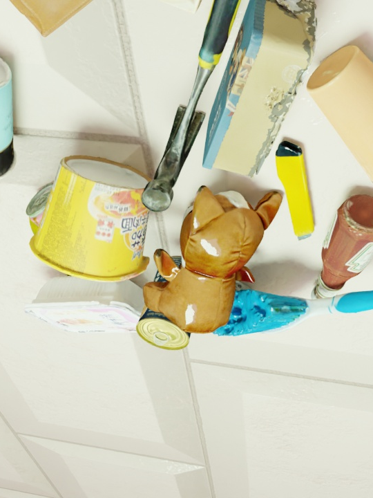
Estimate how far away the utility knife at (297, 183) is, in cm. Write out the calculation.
Opposite edges: (286, 140), (302, 239)
Real size across the line of sight ≈ 11.8 cm
Size in pixels = √((302 - 286)² + (239 - 140)²) = 100 px
Focal length ≈ 630 px
Depth = focal length × real size / size in pixels = 630 × 11.8 / 100 = 74.3 cm
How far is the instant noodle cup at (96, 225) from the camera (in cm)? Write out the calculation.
Opposite edges: (88, 156), (88, 279)
Real size across the line of sight ≈ 14.4 cm
Size in pixels = 279 - 156 = 123 px
Depth = focal length × real size / size in pixels = 630 × 14.4 / 123 = 73.8 cm
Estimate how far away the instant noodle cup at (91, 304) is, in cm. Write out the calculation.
Opposite edges: (26, 305), (141, 313)
Real size across the line of sight ≈ 17.5 cm
Size in pixels = √((141 - 26)² + (313 - 305)²) = 115 px
Depth = focal length × real size / size in pixels = 630 × 17.5 / 115 = 95.9 cm
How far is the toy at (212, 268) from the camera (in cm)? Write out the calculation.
Opposite edges: (271, 191), (187, 333)
Real size across the line of sight ≈ 20.3 cm
Size in pixels = √((271 - 187)² + (333 - 191)²) = 165 px
Depth = focal length × real size / size in pixels = 630 × 20.3 / 165 = 77.5 cm
